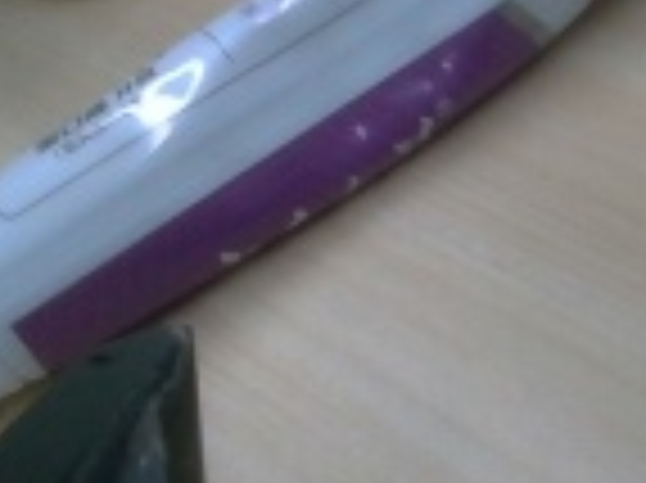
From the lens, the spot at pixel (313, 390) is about 0.155 m away.
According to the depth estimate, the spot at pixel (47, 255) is 0.149 m from the camera.
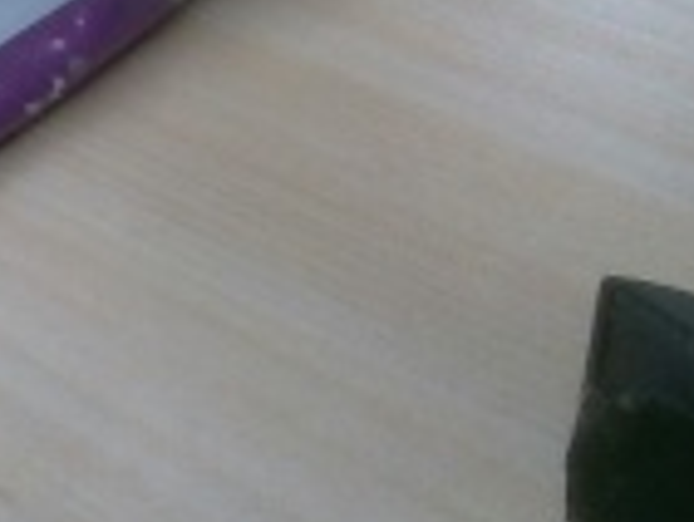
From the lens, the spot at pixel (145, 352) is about 0.155 m away.
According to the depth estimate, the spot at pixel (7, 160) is 0.173 m from the camera.
